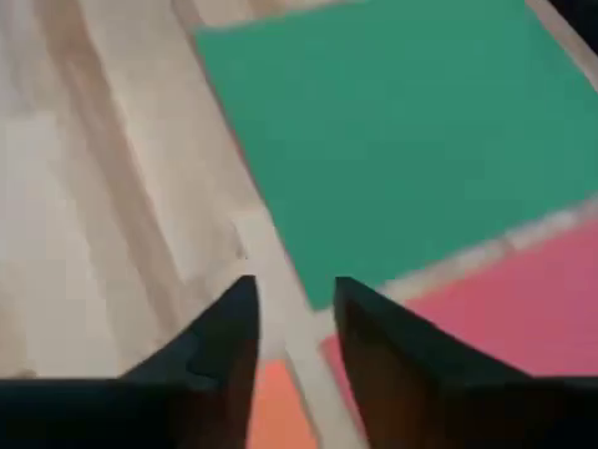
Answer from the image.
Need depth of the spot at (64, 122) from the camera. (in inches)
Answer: 10.9 inches
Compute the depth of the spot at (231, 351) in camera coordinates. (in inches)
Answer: 2.5 inches
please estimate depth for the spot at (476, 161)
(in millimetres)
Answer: 322 millimetres
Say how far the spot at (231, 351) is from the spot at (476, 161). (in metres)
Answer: 0.305 metres
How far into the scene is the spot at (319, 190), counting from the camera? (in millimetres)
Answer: 291 millimetres
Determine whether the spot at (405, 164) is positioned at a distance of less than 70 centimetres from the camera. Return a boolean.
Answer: true
